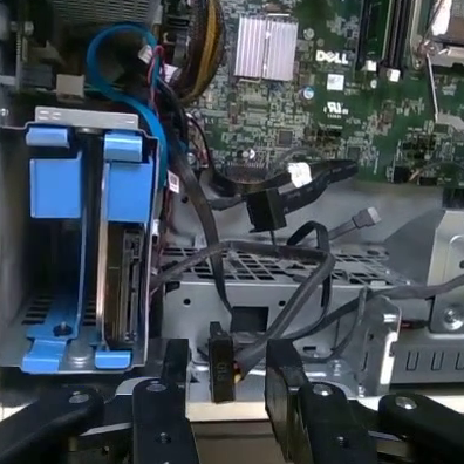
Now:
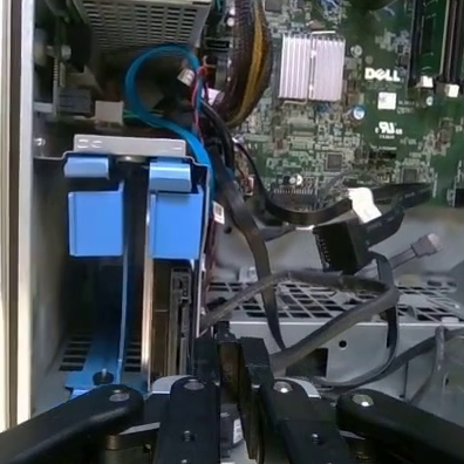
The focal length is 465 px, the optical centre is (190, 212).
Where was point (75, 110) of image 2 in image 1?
[37, 83]
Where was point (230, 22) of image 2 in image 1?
[189, 2]
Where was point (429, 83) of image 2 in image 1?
[373, 67]
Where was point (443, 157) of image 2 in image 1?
[384, 137]
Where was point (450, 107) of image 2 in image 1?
[392, 90]
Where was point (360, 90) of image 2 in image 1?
[311, 71]
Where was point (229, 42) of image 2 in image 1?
[189, 21]
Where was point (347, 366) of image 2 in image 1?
[284, 322]
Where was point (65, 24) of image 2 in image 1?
[27, 0]
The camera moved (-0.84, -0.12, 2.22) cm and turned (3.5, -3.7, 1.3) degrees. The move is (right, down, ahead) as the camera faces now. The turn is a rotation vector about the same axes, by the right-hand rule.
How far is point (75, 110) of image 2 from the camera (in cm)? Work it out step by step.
Same point in image 1: (37, 83)
Lens distortion: small
With the camera's turn undone = (37, 83) rotated by (-3.5, 3.7, -1.3) degrees = (69, 118)
Disparity in y = 118 - 110 = 8 px, too small to triangulate
Depth by eye ≈ 19.6 cm
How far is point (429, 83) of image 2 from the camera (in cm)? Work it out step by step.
Same point in image 1: (373, 67)
Lens distortion: small
With the camera's turn undone = (373, 67) rotated by (-3.5, 3.7, -1.3) degrees = (402, 90)
Disparity in x = 402 - 429 = -27 px
Pixels from centre = 402 - 190 = 212 px
Depth = (focal length × move right - pixels from centre × move ahead) / disparity = (465 × (-0.84) - 212 × 2.22) / (-27) = (-390.6 - 470.64) / (-27) = -861.24 / (-27) = 31.9 cm
